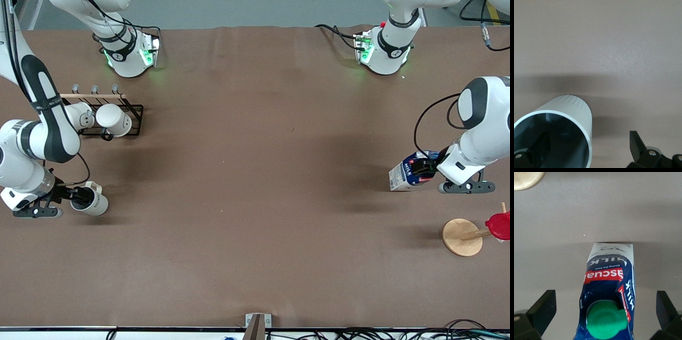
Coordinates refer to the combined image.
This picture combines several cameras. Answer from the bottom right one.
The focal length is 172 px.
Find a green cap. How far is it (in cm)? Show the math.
Location: (605, 322)
Edges: (586, 319), (627, 319)
Size in the image = 627 - 586 = 41 px
Physical size ≈ 3.5 cm
Depth = focal length × physical size / size in the image = 172 × 3.5 / 41 = 14.7 cm
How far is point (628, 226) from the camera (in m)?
0.324
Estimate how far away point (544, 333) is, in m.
0.385
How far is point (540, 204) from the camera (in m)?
0.317
